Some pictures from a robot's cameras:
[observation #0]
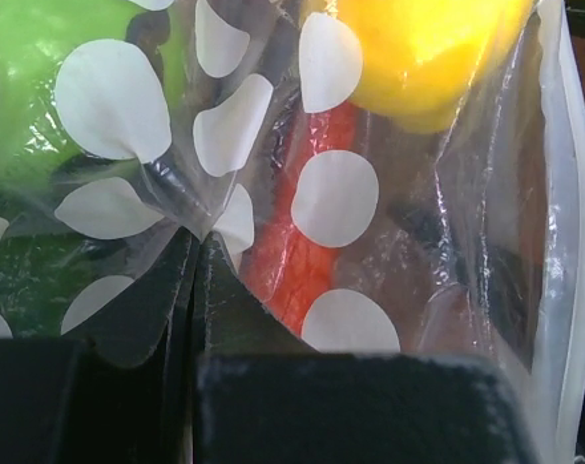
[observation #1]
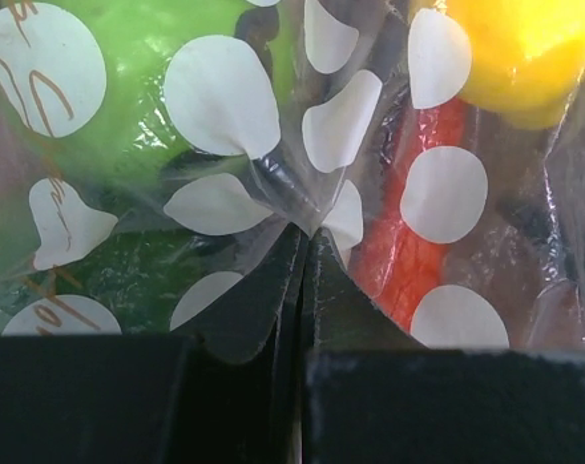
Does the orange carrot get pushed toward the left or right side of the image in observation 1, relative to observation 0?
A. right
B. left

A.

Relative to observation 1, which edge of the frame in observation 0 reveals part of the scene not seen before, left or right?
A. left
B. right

B.

